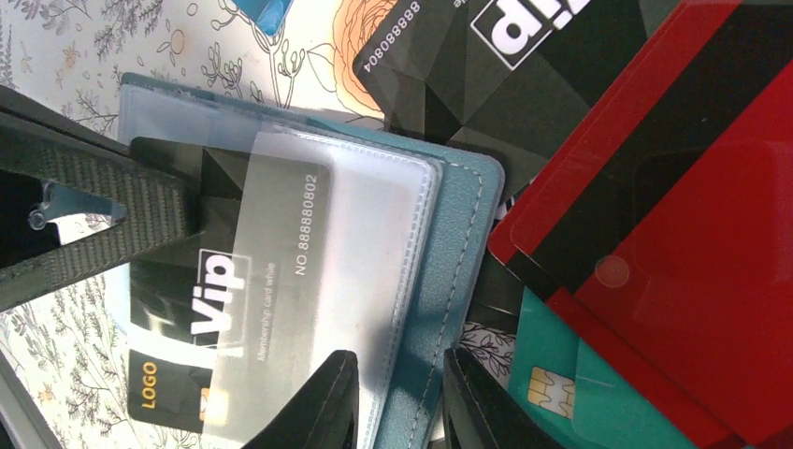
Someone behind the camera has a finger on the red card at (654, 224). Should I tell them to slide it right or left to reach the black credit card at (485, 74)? left
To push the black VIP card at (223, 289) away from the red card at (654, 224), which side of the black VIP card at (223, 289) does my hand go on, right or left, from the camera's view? right
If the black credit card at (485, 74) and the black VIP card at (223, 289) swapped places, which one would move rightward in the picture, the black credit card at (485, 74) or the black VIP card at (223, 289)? the black VIP card
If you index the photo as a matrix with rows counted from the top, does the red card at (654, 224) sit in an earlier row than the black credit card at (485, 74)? no
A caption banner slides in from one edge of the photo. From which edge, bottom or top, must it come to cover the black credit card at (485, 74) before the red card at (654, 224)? top
